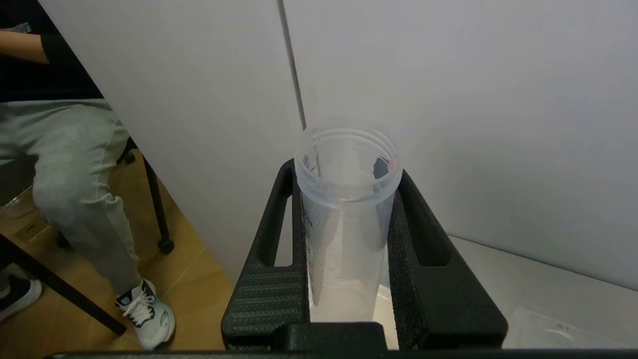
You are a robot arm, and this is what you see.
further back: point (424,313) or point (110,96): point (110,96)
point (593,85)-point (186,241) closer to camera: point (593,85)
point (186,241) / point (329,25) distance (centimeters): 137.6
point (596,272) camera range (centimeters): 30.4
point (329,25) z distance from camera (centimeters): 26.4
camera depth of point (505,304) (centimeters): 29.7
